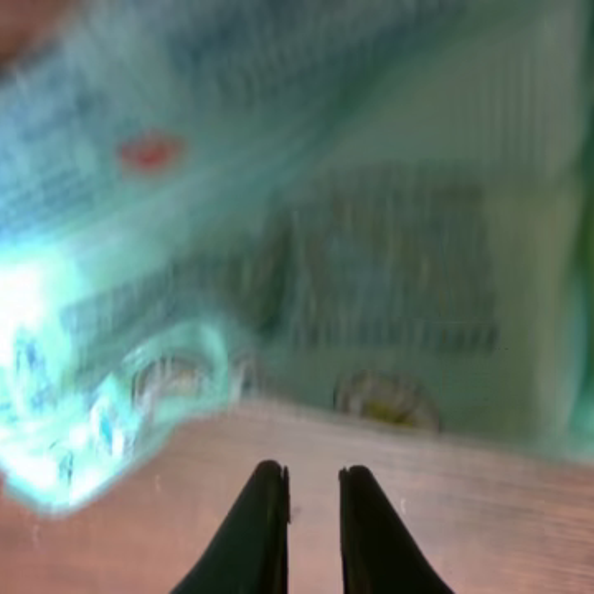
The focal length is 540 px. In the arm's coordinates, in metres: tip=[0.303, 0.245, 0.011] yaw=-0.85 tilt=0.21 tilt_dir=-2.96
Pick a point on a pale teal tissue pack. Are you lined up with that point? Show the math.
Pale teal tissue pack: pixel (317, 203)
Spot straight below the gripper: (338, 415)
Gap right in the image ≈ -0.003 m
Gap up in the image ≈ 0.050 m
Image right, in the arm's axes = (cos(yaw), sin(yaw)) = (cos(-0.85), sin(-0.85)) = (0.660, -0.751)
Image up, in the arm's axes = (-sin(yaw), cos(yaw)) = (0.751, 0.660)
Move = gap right × image right + gap up × image up = -0.003 × (0.660, -0.751) + 0.050 × (0.751, 0.660) = (0.036, 0.035) m
New position = tip + move = (0.303, 0.245) + (0.036, 0.035) = (0.339, 0.280) m
Length of the move = √(0.036² + 0.035²) = 0.050 m
Lined up (within 0.02 m)? 0.050 ≥ 0.02, so no
